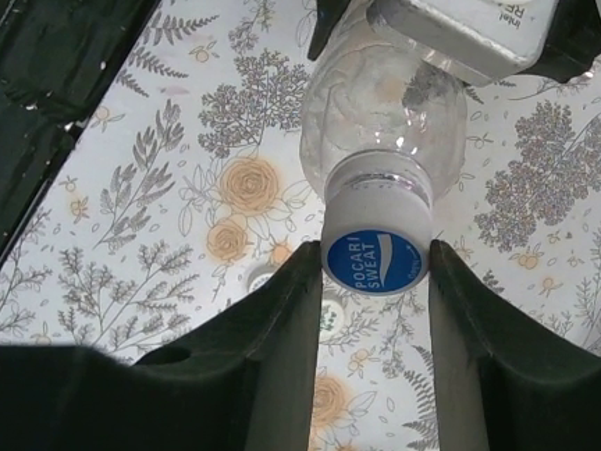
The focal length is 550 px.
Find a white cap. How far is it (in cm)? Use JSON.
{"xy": [379, 223], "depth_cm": 13.5}
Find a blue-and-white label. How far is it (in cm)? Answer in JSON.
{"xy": [370, 260], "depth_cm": 13.9}
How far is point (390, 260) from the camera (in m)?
0.14
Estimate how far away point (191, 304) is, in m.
0.38
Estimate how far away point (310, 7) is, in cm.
36.4
